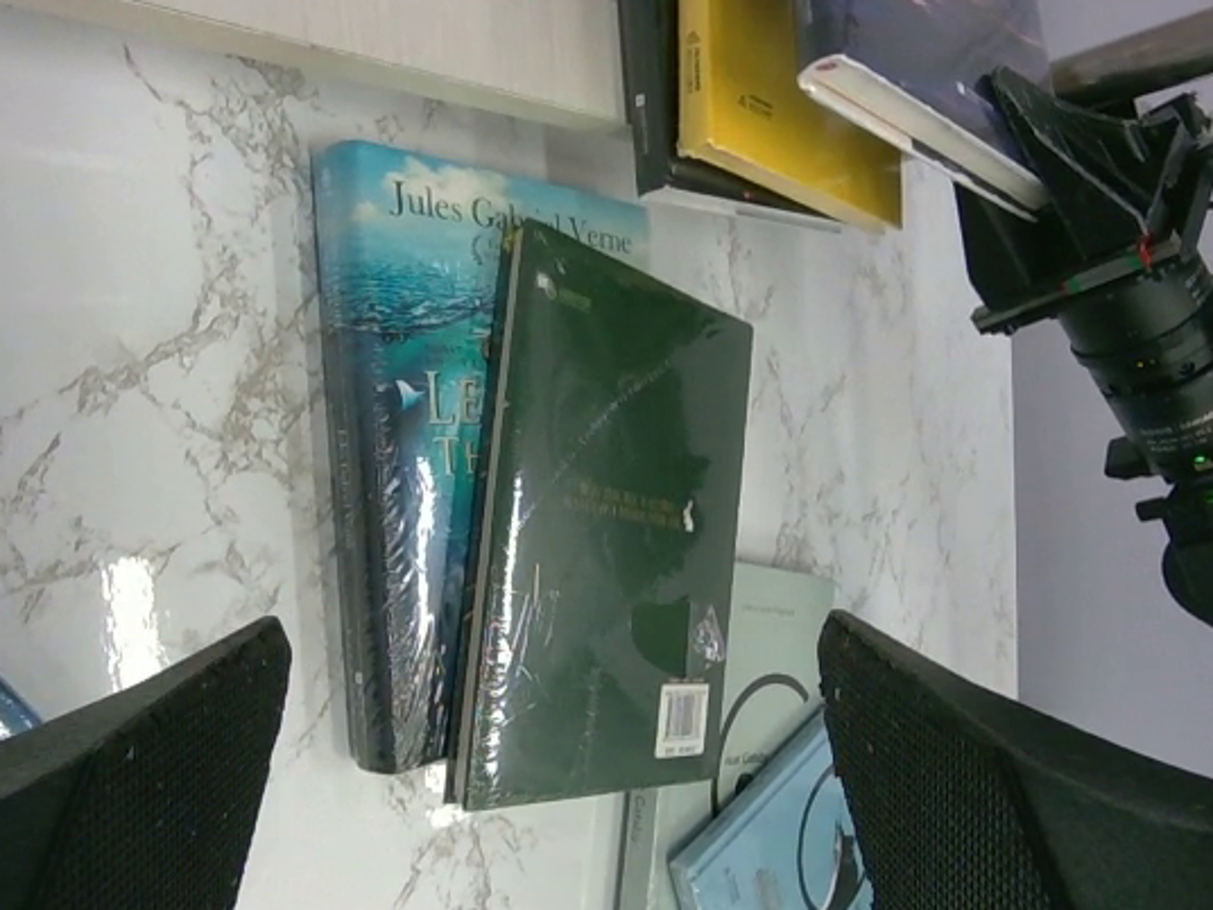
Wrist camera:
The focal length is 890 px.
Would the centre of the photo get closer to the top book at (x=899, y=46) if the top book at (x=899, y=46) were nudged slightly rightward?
no
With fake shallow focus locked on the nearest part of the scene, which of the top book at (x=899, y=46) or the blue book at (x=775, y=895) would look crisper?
the top book
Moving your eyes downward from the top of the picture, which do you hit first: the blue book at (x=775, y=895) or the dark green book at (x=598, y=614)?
the dark green book
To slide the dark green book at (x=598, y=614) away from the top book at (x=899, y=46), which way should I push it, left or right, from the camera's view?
left
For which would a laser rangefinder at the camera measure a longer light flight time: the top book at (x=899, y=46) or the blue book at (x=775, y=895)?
the blue book
